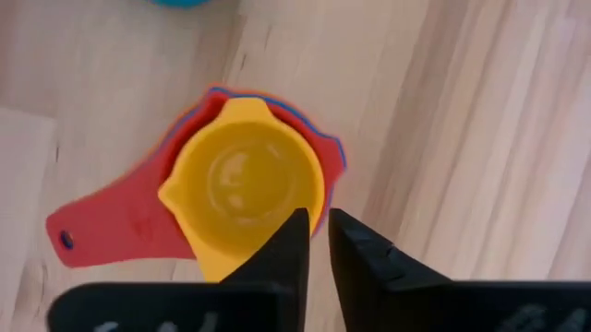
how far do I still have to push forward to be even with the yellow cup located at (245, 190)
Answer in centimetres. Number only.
3.7
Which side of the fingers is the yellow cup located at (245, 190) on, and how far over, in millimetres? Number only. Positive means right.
-34
